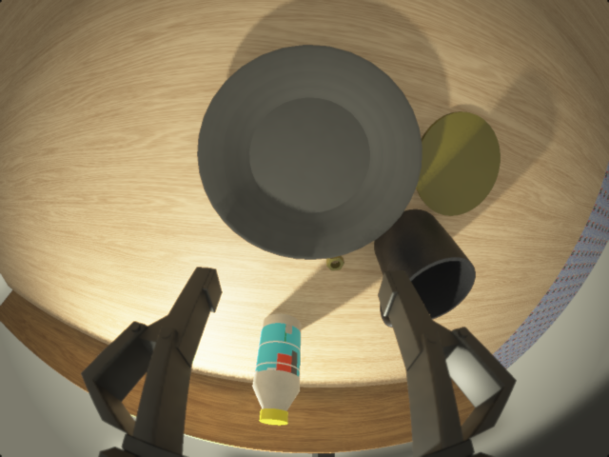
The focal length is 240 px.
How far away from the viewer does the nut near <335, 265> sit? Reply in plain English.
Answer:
Approximately 0.242 meters.
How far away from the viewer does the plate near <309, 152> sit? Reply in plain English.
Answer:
Approximately 0.182 meters.
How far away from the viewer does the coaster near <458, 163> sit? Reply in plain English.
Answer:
Approximately 0.180 meters.
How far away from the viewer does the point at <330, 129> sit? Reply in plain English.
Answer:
Approximately 0.171 meters.
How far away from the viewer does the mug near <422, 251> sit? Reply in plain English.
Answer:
Approximately 0.161 meters.
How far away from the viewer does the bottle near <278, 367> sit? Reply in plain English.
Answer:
Approximately 0.225 meters.
